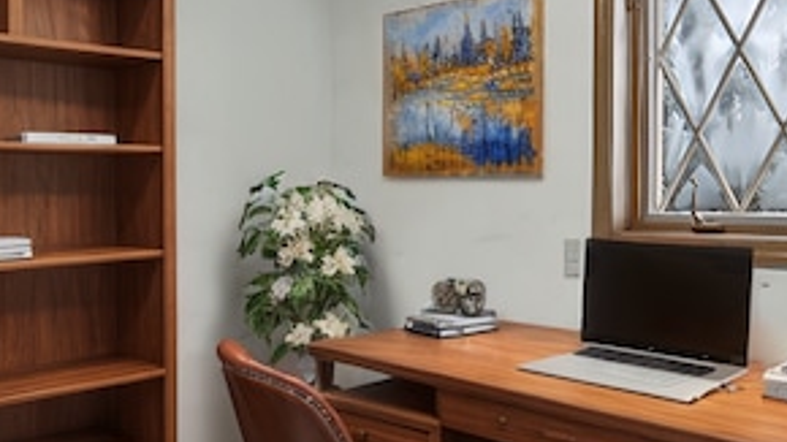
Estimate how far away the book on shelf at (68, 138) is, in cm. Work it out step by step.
Endpoints: (18, 138), (118, 139)
True size: about 31.7 cm
Size in pixels = sqrt((118 - 18)^2 + (139 - 138)^2) = 100 px
Focal length: about 820 px
Depth = focal length * true size / size in pixels = 820 * 31.7 / 100 = 259.9 cm
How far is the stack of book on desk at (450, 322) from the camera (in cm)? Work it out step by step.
Endpoints: (404, 322), (497, 326)
True size: about 31.8 cm
Size in pixels = sqrt((497 - 404)^2 + (326 - 322)^2) = 93 px
Depth = focal length * true size / size in pixels = 820 * 31.8 / 93 = 280.4 cm
